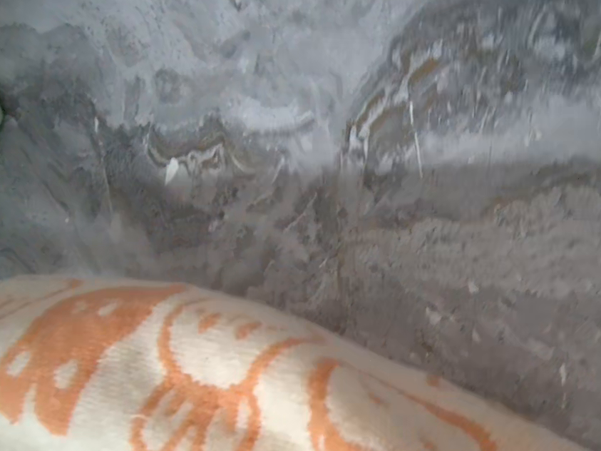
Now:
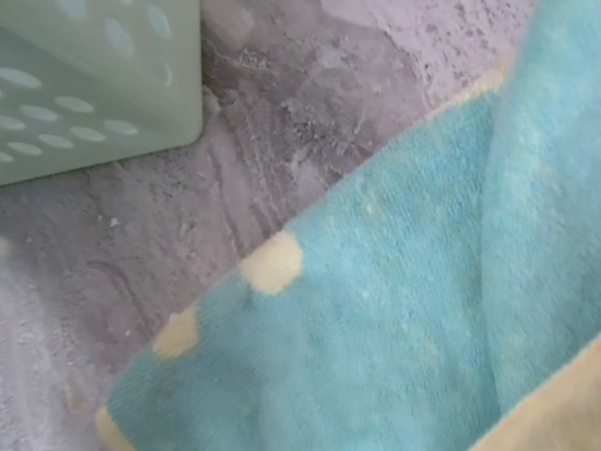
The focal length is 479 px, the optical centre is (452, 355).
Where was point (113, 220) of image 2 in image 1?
out of view
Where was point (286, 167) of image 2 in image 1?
[54, 132]
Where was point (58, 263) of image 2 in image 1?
out of view
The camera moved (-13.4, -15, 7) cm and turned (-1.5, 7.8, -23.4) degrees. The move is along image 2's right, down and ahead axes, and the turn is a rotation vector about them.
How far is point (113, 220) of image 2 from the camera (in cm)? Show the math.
In image 1: out of view, so can't triangulate
Estimated depth ≈ 18.8 cm
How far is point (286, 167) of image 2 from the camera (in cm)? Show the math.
In image 1: (54, 132)
Lens distortion: small, but non-square pixels can throw off triangulation
Estimated depth ≈ 16.7 cm
